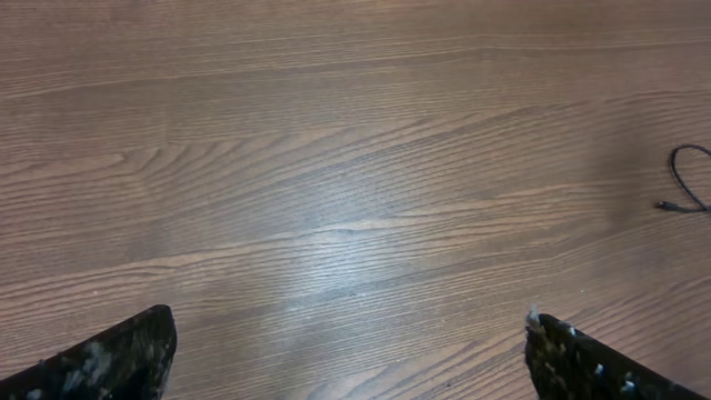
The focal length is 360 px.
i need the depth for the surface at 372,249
~0.425 m
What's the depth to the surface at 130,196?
~0.390 m
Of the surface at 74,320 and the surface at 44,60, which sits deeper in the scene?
the surface at 44,60
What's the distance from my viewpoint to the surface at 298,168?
~0.433 m
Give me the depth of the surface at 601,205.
~0.502 m
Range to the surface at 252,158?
~0.426 m
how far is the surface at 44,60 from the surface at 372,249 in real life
~0.435 m
